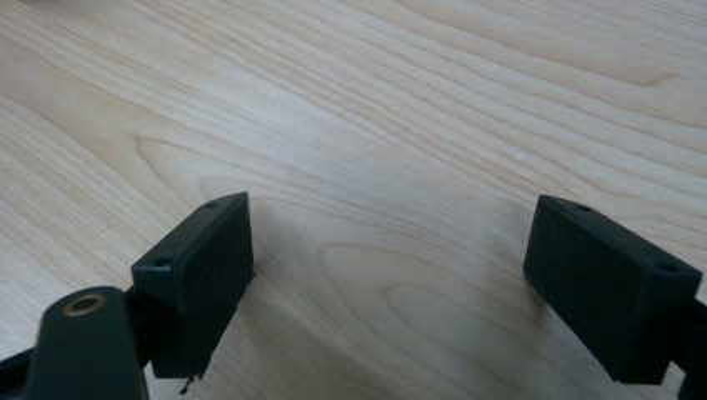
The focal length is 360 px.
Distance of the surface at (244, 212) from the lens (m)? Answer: approximately 0.088 meters
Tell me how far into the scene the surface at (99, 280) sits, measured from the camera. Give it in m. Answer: approximately 0.106 meters
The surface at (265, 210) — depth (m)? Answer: approximately 0.114 meters
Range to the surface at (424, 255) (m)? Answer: approximately 0.107 meters
